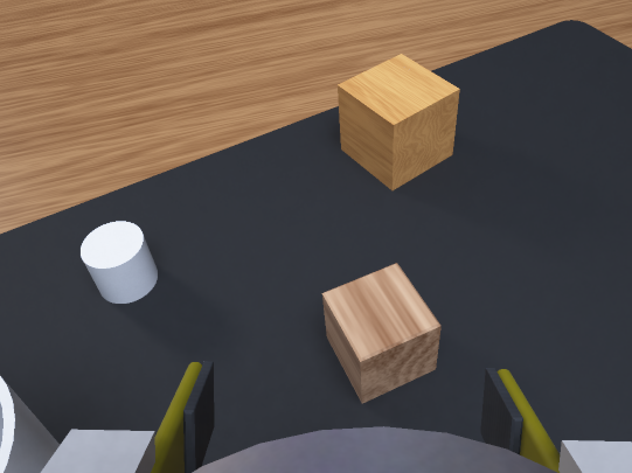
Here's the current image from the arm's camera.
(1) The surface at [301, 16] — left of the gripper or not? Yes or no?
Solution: Yes
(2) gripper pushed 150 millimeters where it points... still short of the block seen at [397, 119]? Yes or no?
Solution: Yes
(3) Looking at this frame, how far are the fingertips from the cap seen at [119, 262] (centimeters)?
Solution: I estimate 20.3 centimeters.
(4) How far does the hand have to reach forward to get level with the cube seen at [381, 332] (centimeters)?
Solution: Close to 11.9 centimeters.
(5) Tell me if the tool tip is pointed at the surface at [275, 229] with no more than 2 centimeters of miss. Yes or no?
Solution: No
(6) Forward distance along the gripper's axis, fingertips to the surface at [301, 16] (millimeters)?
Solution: I'd say 431 millimeters.
